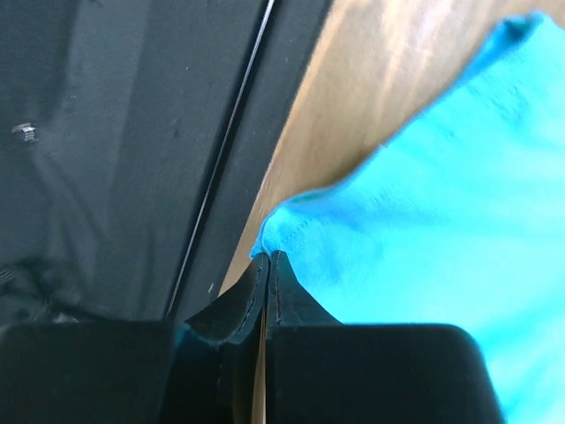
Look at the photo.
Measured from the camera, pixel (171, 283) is 0.17 m away.
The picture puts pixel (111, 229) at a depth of 0.16 m.
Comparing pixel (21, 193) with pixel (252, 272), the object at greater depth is pixel (21, 193).
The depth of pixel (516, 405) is 0.17 m.
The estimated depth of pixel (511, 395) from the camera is 0.17 m.
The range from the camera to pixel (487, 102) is 0.13 m.
